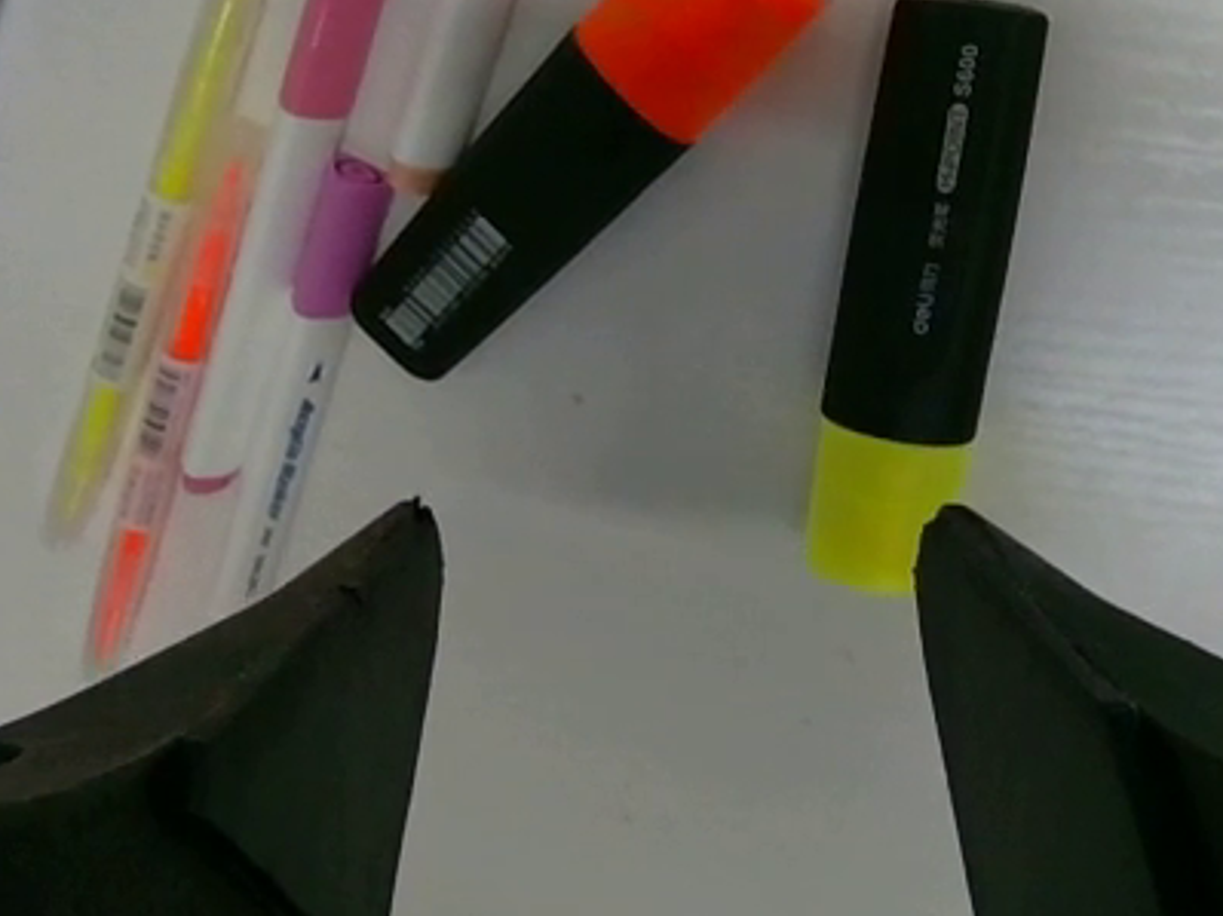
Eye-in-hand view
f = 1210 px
The estimated depth of the yellow cap at (878, 491) from the camera is 21.1 cm.
The breadth of the yellow-capped highlighter at (967, 62) is about 2.6 cm.
Along the camera's viewing axis, the orange-capped highlighter at (715, 1) is 18.4 cm out.
The longest side of the yellow-capped highlighter at (967, 62) is approximately 10.3 cm.
